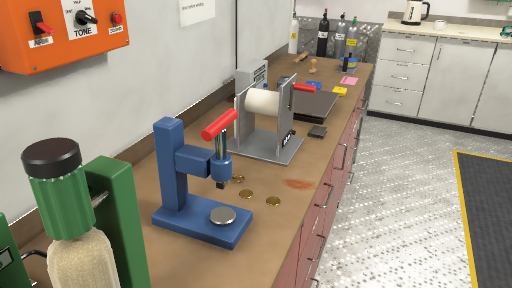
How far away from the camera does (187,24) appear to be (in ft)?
4.046

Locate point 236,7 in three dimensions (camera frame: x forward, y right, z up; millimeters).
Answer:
(1523, -82, 575)

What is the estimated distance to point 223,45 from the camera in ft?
4.975

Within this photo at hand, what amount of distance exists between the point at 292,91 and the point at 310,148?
23.3 cm

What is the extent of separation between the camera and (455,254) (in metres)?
2.050

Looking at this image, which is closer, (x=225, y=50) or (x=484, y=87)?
(x=225, y=50)

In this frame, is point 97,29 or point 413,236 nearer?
point 97,29

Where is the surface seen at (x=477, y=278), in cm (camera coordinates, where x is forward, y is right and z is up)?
(190.1, 116.5, -70.7)

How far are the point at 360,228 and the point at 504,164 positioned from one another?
1.599m

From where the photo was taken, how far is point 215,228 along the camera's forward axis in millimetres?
830

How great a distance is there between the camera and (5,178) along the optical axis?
2.436ft

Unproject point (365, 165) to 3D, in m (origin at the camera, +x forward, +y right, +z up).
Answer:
(2.877, 0.872, -0.171)

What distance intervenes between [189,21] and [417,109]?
9.324 ft

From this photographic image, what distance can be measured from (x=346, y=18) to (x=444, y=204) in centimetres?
227.7

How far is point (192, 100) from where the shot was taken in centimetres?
137.3

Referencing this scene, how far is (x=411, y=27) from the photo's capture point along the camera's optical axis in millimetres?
3290

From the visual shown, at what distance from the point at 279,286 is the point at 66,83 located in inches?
28.61

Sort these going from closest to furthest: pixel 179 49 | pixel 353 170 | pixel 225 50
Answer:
pixel 179 49 < pixel 225 50 < pixel 353 170

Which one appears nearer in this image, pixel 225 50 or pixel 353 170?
pixel 225 50

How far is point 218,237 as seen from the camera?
80.7 cm

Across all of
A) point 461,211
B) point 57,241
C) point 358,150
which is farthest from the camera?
point 358,150

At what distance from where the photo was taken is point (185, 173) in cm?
86.2

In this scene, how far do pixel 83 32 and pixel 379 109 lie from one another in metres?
3.265
